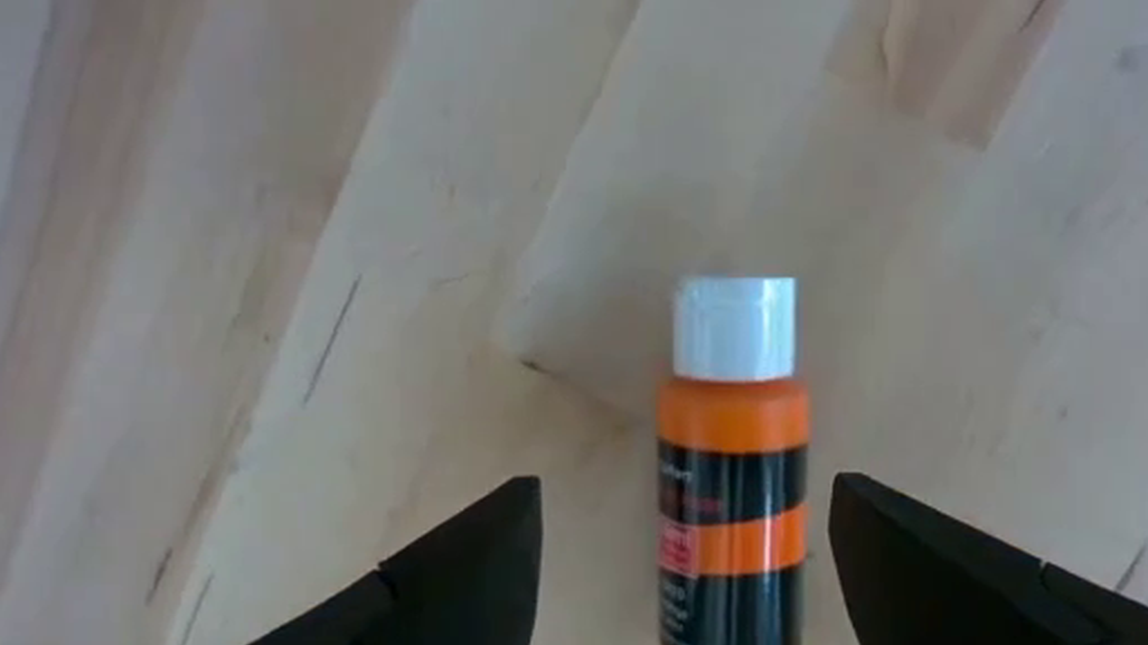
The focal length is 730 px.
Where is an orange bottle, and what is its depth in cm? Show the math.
Position in the image: (735, 428)
Edge pixels: (661, 500), (804, 500)
Span in the image = 804 - 661 = 143 px
Actual span ≈ 3.1 cm
Depth = focal length * actual span / span in the image = 730 * 3.1 / 143 = 15.8 cm
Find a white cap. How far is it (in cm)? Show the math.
Position in the image: (735, 312)
Edge pixels: (674, 330), (795, 330)
Span in the image = 795 - 674 = 121 px
Actual span ≈ 2.5 cm
Depth = focal length * actual span / span in the image = 730 * 2.5 / 121 = 15.1 cm
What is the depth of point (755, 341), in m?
0.15
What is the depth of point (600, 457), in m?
0.18
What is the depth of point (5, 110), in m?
0.17
